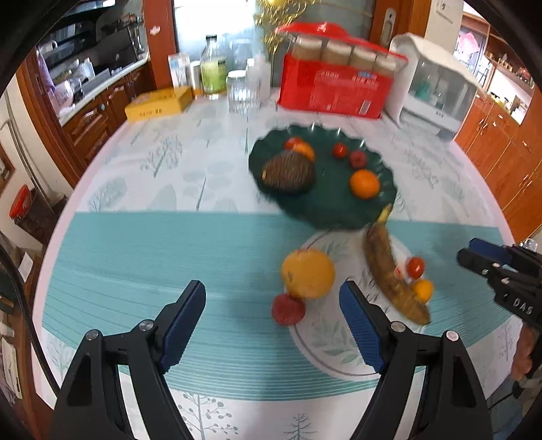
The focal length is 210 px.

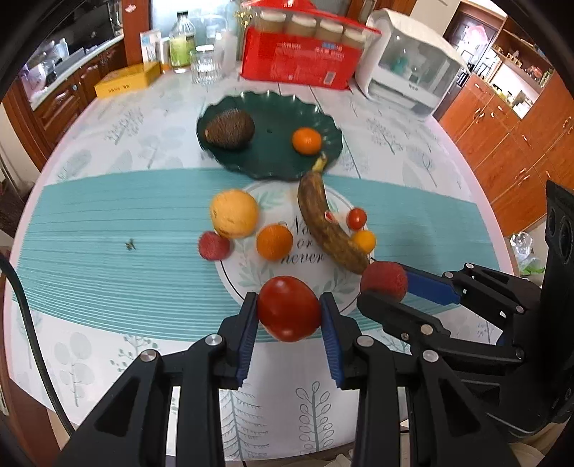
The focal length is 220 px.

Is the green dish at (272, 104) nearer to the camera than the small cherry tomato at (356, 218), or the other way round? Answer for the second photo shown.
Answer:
small cherry tomato
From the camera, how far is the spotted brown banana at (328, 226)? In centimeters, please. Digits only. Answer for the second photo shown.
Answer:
24.3
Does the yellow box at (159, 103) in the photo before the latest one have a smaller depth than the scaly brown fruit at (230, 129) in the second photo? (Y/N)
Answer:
N.
